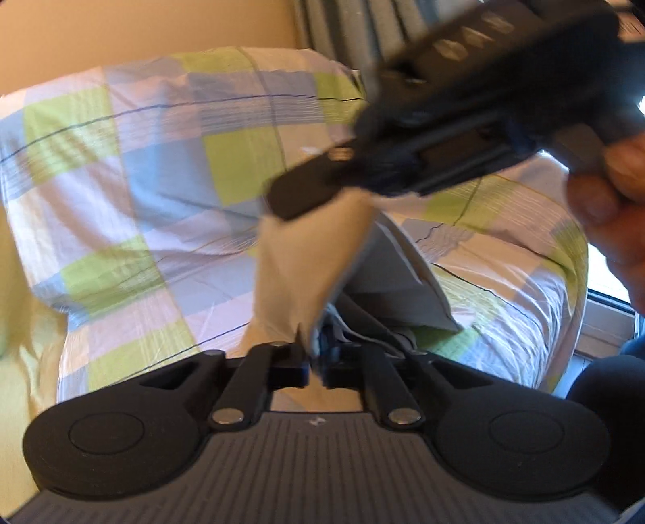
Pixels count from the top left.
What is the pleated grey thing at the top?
A curtain

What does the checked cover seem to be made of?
It seems to be made of woven fabric.

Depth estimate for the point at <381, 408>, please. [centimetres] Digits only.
6.1

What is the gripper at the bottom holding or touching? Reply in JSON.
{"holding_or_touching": "beige and grey cloth"}

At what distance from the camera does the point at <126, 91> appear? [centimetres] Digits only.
38.8

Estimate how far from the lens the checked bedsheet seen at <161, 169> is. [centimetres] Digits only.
45.1

